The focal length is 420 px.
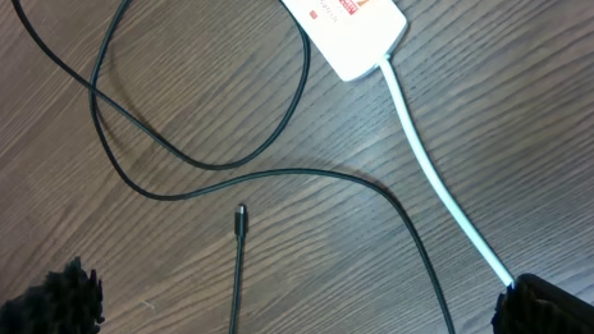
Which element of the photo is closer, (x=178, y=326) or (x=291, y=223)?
(x=291, y=223)

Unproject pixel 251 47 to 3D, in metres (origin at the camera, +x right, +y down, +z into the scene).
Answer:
(-0.039, -0.104, 0.360)

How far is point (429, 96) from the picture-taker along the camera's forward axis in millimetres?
319

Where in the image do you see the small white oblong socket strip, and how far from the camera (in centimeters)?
(346, 8), 30.4 centimeters

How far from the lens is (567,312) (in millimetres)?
76

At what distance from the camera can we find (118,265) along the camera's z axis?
445 millimetres

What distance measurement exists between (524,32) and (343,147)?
161 mm

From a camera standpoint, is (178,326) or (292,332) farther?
(178,326)

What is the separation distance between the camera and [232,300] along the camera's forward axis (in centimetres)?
40.6

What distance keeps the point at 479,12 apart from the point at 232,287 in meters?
0.321

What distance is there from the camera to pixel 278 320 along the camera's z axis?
0.394 meters

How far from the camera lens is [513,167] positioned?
308 millimetres

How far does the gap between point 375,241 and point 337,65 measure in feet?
0.488

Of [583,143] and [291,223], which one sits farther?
[291,223]

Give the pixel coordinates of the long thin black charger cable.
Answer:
[234,286]

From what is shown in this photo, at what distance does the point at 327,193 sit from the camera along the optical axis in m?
0.359

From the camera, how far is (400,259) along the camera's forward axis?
348mm

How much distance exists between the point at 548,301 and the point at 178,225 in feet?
1.216

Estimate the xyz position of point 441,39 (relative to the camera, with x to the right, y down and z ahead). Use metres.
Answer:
(0.111, -0.098, 0.310)
